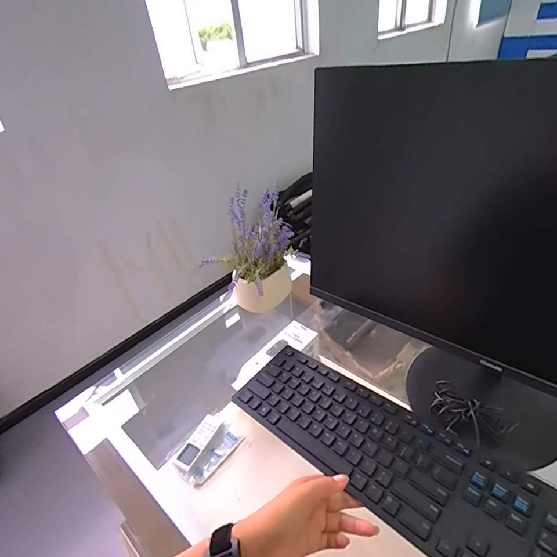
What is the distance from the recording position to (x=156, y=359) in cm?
64.3

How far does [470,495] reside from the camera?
1.171 feet

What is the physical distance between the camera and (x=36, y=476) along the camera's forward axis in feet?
4.886

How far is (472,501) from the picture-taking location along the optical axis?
35.3cm

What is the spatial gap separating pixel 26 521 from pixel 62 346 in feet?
2.590

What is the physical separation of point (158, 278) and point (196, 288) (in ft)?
0.869

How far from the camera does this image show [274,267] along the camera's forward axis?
672 millimetres

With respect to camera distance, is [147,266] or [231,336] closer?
[231,336]

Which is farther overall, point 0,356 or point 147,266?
point 147,266

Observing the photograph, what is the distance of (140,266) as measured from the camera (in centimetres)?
213.1

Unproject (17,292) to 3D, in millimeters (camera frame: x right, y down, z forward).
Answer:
(-1207, 66, 1647)

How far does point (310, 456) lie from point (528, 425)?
280 mm

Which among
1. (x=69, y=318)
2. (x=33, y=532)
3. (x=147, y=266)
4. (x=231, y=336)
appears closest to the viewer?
(x=231, y=336)

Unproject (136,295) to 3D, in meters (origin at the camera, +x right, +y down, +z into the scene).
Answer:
(-0.868, 0.101, 2.174)

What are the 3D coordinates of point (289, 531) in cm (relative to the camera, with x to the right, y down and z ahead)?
(1.0, 23.4, 33.1)

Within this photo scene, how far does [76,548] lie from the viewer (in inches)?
51.94

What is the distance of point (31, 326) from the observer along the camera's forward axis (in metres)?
1.739

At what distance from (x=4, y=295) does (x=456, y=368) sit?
1.843 metres

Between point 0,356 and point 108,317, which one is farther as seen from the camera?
point 108,317

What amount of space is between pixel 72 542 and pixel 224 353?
3.636 feet

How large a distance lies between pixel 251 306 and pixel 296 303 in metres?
0.299

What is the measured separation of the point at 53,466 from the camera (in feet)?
4.904

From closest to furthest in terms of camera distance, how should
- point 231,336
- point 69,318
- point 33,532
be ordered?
point 231,336
point 33,532
point 69,318
